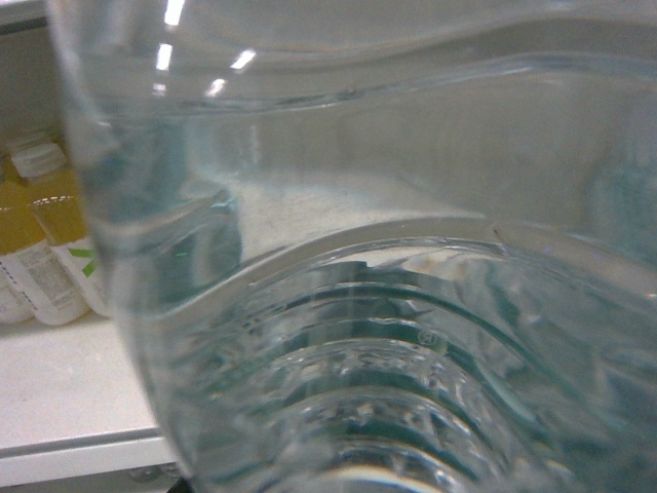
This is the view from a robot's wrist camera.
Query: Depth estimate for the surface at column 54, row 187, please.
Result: About 0.369 m.
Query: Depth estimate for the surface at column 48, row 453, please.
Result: About 0.322 m.
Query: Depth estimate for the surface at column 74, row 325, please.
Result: About 0.449 m.
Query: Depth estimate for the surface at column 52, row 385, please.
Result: About 0.381 m.
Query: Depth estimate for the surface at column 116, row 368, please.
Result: About 0.385 m.
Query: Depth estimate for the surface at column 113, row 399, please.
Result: About 0.354 m.
